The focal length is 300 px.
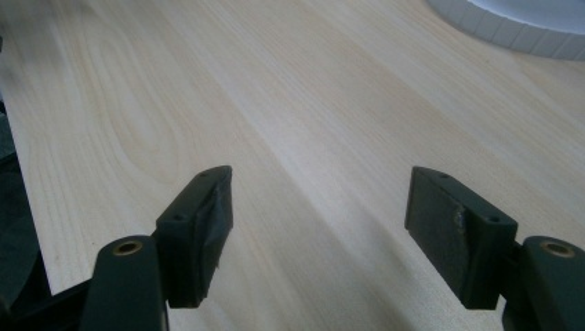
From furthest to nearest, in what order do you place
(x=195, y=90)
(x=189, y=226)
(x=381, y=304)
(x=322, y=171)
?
(x=195, y=90) > (x=322, y=171) > (x=381, y=304) > (x=189, y=226)

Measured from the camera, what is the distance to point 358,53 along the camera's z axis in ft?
0.56

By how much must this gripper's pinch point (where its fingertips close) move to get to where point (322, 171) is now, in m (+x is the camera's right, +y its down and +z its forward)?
(0.005, -0.004, 0.027)

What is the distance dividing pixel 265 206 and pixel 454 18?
0.512 ft

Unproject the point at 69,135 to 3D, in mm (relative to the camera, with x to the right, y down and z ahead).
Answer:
(-119, -16, 159)

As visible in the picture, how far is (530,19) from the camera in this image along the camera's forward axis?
0.16 meters

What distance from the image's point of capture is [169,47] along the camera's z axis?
185 mm

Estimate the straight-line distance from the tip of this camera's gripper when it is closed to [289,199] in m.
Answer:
0.03

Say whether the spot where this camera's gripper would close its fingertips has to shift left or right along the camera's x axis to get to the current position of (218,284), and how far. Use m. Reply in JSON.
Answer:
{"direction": "left", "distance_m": 0.038}

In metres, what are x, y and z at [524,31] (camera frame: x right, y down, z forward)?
(0.123, -0.071, 0.157)

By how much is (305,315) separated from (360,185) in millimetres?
58

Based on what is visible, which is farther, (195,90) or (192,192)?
(195,90)

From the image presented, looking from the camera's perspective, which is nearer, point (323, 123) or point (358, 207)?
point (358, 207)

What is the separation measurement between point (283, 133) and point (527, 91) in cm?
12.6

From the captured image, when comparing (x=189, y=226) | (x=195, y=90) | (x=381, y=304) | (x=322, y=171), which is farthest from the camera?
(x=195, y=90)

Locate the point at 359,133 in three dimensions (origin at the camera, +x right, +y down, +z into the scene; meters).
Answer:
(0.033, -0.016, 0.148)

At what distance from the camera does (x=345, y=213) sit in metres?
0.13

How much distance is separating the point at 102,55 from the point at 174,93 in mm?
62

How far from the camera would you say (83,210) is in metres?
0.14

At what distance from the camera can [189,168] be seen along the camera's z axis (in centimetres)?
14.5

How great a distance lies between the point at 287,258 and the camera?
4.83 inches

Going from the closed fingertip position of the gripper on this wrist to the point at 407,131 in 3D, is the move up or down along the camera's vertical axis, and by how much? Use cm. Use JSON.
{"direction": "up", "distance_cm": 2.3}

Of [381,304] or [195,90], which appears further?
[195,90]

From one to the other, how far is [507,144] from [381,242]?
0.255 feet

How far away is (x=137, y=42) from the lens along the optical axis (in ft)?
0.62

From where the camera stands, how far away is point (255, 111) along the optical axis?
0.519 ft
